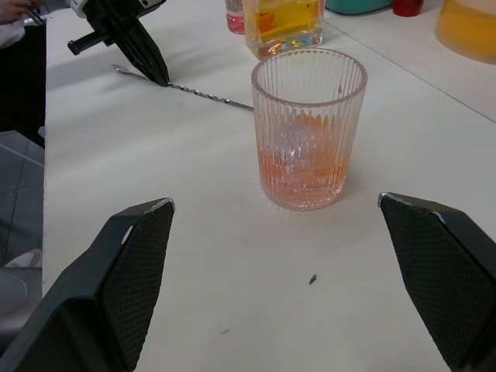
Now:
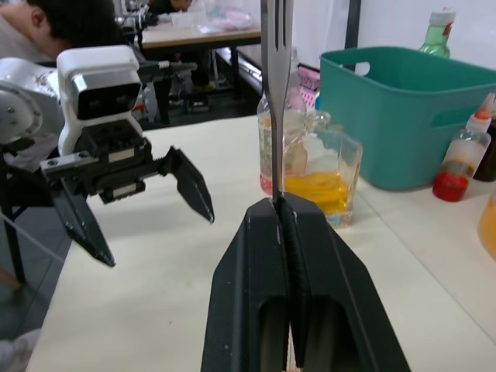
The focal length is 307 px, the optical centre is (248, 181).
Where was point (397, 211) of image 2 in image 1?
[362, 29]
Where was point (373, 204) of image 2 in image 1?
[340, 27]
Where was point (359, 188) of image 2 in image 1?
[325, 18]
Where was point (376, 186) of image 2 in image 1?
[341, 13]
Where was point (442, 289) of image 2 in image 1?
[407, 72]
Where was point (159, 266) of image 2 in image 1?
[149, 98]
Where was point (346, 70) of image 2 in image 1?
out of view
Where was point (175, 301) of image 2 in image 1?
[174, 116]
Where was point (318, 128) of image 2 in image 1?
out of view
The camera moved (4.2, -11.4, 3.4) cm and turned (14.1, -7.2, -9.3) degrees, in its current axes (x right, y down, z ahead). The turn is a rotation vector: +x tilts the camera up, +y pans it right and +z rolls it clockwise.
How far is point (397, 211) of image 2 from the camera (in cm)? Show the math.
Match in image 1: (362, 29)
Lens distortion: small
Corrected for the turn = (362, 29) rotated by (-14.1, 7.2, 9.3) degrees = (414, 131)
Parallax in y = 131 − 211 = -80 px
Pixels from centre = 131 − 181 = -50 px
Depth = (focal length × move down − pixels from centre × move ahead) ÷ parallax = (307 × (-11.4) − (-50) × 3.4) ÷ (-80) = (-3499.8 − (-170)) ÷ (-80) = -3329.8 ÷ (-80) = 41.6 cm
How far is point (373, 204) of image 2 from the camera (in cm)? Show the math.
Match in image 1: (340, 27)
Lens distortion: small
Corrected for the turn = (340, 27) rotated by (-14.1, 7.2, 9.3) degrees = (392, 126)
Parallax in y = 126 − 204 = -78 px
Pixels from centre = 126 − 181 = -55 px
Depth = (focal length × move down − pixels from centre × move ahead) ÷ parallax = (307 × (-11.4) − (-55) × 3.4) ÷ (-78) = (-3499.8 − (-187)) ÷ (-78) = -3312.8 ÷ (-78) = 42.5 cm
